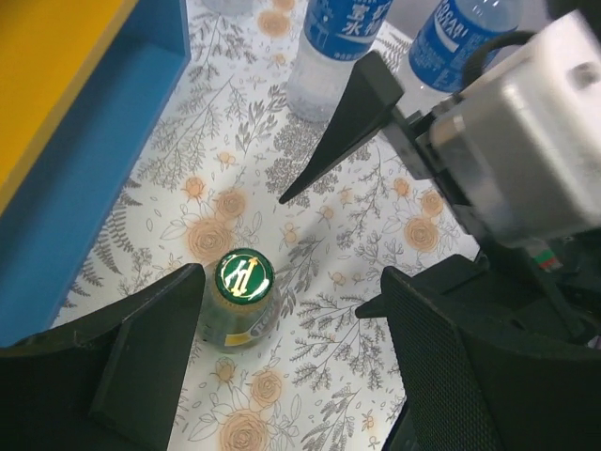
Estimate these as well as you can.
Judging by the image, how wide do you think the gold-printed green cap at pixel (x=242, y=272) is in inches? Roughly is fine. 1 in.
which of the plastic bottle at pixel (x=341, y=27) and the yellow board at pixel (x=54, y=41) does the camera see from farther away The plastic bottle.
